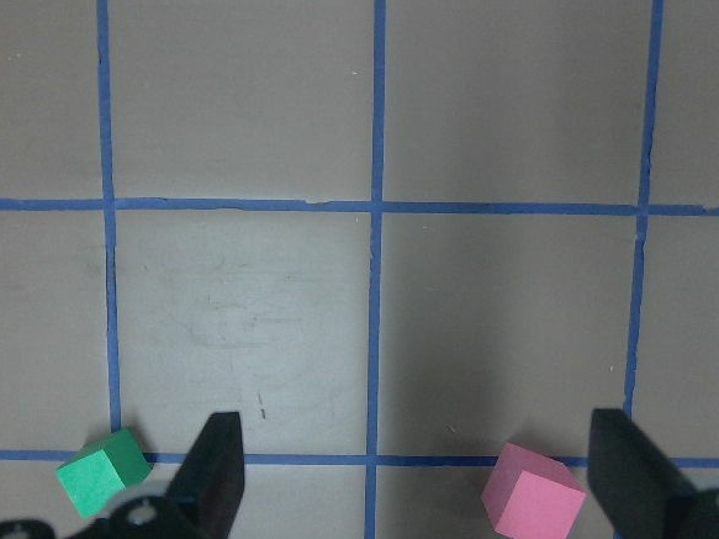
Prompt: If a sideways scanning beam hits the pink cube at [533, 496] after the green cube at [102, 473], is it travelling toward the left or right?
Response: Right.

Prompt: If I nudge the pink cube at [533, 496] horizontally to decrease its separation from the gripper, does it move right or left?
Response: Left.

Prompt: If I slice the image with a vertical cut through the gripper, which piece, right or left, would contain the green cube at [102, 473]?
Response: Left.

